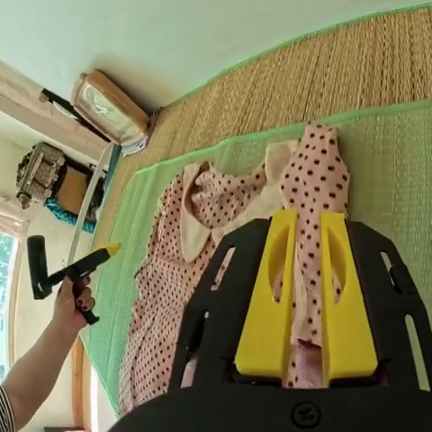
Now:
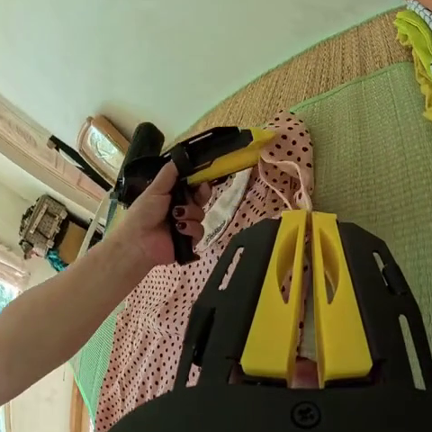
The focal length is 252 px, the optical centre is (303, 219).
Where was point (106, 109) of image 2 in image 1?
[102, 62]
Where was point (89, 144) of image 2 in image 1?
[85, 98]
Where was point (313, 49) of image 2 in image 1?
[368, 22]
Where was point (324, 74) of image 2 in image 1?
[386, 70]
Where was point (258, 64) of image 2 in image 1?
[293, 27]
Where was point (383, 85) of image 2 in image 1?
out of view
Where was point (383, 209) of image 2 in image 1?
out of view
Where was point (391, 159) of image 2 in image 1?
out of view
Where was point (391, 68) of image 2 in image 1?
out of view
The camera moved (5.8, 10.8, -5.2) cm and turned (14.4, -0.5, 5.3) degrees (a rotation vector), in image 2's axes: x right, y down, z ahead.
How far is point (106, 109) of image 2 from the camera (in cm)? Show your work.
Same point in image 1: (102, 62)
Lens distortion: too large to triangulate
Depth by eye: about 60.2 cm
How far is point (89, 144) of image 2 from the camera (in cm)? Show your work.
Same point in image 1: (85, 98)
Lens distortion: too large to triangulate
Depth by eye: about 70.1 cm
